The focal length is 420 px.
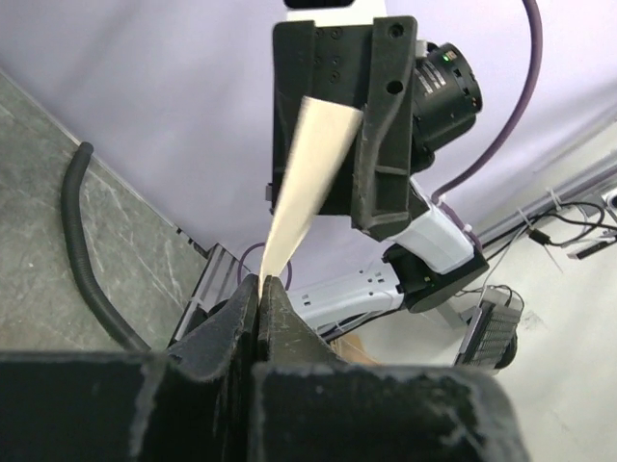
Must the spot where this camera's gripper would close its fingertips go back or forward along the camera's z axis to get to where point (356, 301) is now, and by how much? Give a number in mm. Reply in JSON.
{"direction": "forward", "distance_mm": 408}

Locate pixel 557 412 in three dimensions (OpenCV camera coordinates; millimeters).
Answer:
(811, 594, 1399)

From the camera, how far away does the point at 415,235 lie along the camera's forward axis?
0.481 metres

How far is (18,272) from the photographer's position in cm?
47.8

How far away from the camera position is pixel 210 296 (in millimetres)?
739

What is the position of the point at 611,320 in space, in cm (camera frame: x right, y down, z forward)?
(82.3, 24.3, 117.6)

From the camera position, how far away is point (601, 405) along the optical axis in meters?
1.372

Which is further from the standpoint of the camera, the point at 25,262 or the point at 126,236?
the point at 126,236

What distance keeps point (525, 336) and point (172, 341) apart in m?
1.027

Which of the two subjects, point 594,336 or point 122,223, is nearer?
point 122,223

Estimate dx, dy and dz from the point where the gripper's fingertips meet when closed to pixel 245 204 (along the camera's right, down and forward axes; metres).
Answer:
(-0.108, -0.070, 0.656)

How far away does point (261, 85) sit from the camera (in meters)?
0.684

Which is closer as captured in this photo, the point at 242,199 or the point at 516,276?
the point at 242,199

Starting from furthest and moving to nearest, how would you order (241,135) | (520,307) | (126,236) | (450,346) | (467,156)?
(450,346)
(520,307)
(467,156)
(241,135)
(126,236)

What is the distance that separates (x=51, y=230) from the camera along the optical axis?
0.550 metres

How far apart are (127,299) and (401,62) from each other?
52.4 cm

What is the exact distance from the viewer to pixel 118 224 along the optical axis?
659mm

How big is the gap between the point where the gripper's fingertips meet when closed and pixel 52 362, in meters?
0.116

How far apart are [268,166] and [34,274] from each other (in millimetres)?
415

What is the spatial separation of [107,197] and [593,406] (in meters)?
1.559

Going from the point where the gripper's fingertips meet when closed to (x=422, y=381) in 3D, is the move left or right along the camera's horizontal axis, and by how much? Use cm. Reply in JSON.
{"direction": "right", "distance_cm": 2.5}

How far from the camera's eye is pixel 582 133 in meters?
0.771

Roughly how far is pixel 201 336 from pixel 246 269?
80.0 cm

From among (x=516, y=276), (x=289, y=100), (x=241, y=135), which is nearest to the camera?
(x=289, y=100)

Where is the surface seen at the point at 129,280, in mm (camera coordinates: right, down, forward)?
(-271, 75, 612)

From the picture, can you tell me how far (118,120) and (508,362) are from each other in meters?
0.980

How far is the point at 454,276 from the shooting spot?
54.9cm
